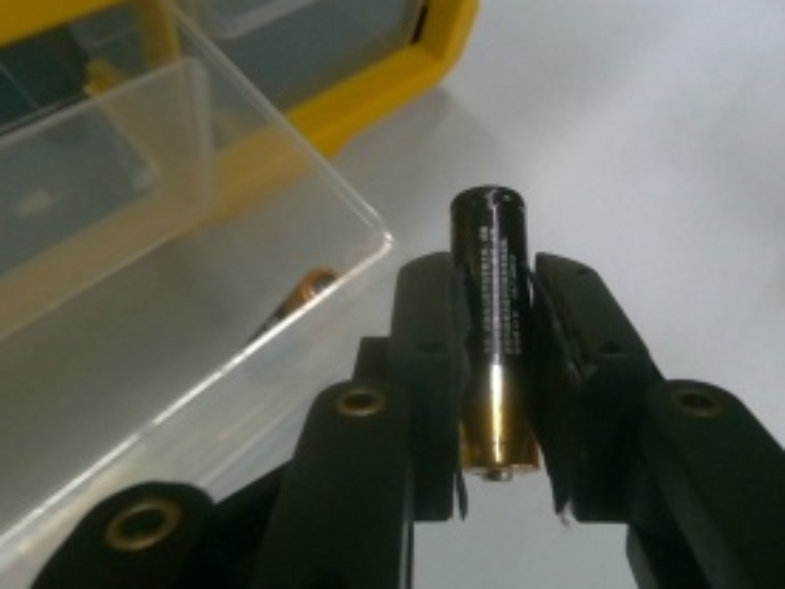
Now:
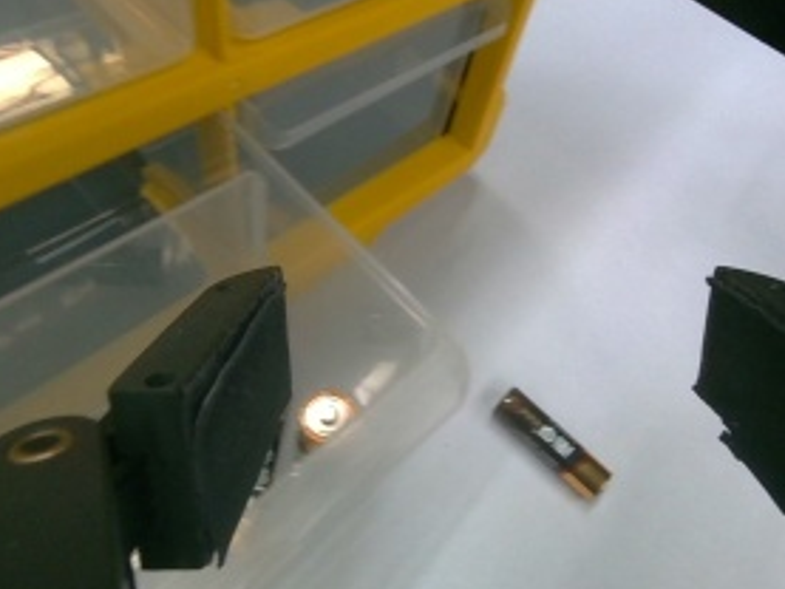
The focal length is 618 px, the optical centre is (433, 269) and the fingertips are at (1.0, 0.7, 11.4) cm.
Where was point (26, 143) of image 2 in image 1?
out of view
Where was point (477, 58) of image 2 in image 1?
out of view
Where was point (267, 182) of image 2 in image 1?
[210, 72]
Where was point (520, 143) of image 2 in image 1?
[494, 57]
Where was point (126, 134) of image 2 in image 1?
[50, 5]
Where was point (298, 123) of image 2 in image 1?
[247, 10]
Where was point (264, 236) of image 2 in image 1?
[212, 138]
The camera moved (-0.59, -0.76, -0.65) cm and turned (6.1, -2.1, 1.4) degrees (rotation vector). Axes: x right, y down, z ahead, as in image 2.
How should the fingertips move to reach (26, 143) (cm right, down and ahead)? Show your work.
In image 1: out of view, so can't triangulate
Depth ≈ 12.9 cm
Right of the camera = (x - centre x) · depth / focal length = (26 - 433) · 12.9 / 618 = -8.5 cm
Down from the camera = (y - centre y) · depth / focal length = (143 - 269) · 12.9 / 618 = -2.6 cm
Offset = (right, down, depth) - fingertips = (-8.5, -2.6, 12.9) - (1.0, 0.7, 11.4) = (-9.5, -3.3, 1.5) cm
Between the fingers? no
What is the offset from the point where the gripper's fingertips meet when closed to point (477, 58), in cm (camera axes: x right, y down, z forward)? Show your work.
In image 1: out of view, so can't triangulate
Depth ≈ 25.5 cm
Right of the camera = (x - centre x) · depth / focal length = (477 - 433) · 25.5 / 618 = 1.8 cm
Down from the camera = (y - centre y) · depth / focal length = (58 - 269) · 25.5 / 618 = -8.7 cm
Offset = (right, down, depth) - fingertips = (1.8, -8.7, 25.5) - (1.0, 0.7, 11.4) = (0.8, -9.4, 14.1) cm
Between the fingers? no
